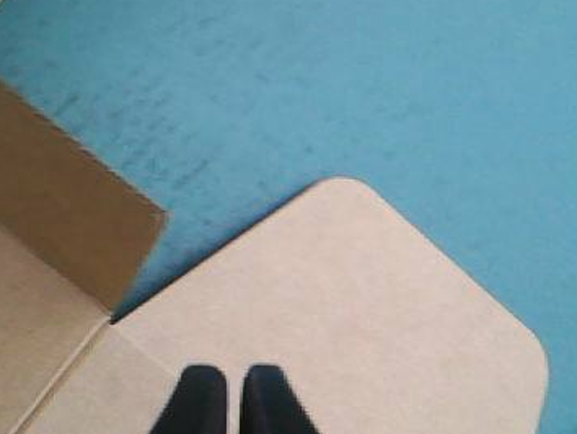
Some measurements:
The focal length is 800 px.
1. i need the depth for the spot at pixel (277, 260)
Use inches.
11.8 in
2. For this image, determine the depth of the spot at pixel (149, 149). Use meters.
0.286 m
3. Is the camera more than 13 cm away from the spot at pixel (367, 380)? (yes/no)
yes
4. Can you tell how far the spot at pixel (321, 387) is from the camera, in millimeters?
304 mm
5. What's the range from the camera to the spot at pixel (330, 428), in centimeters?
30.5 cm
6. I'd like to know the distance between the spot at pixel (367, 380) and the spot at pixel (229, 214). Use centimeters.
8.3 cm
